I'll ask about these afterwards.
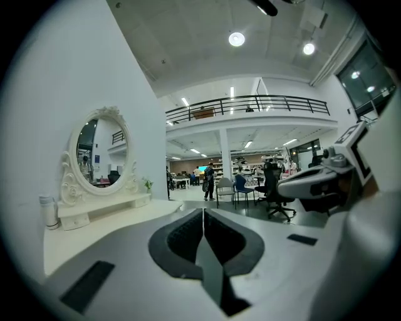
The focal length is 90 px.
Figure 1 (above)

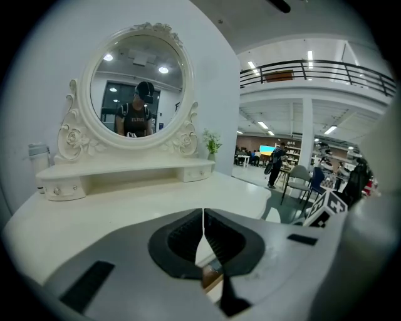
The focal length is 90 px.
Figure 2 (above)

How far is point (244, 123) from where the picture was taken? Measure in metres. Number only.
3.92
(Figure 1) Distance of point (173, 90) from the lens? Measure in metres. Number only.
3.92
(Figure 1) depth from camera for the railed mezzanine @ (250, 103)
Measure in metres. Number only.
3.00
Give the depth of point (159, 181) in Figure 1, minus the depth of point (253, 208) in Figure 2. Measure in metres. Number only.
0.95
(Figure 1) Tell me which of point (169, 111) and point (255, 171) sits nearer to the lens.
point (255, 171)
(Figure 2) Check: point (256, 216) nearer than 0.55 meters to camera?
yes
